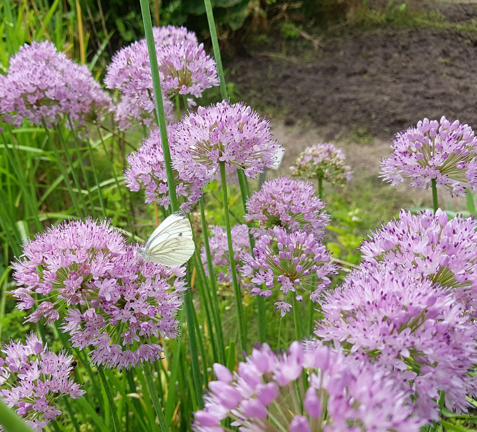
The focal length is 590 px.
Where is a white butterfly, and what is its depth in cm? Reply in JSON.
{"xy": [170, 241], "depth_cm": 25.2}
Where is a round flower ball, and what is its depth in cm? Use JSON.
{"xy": [172, 74], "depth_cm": 30.3}
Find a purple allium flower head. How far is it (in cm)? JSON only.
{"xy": [100, 291], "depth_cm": 21.1}
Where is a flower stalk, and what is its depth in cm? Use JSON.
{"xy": [434, 195], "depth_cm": 26.7}
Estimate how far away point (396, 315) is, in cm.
18.0
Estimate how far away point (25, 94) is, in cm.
33.2
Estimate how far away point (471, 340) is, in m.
0.181
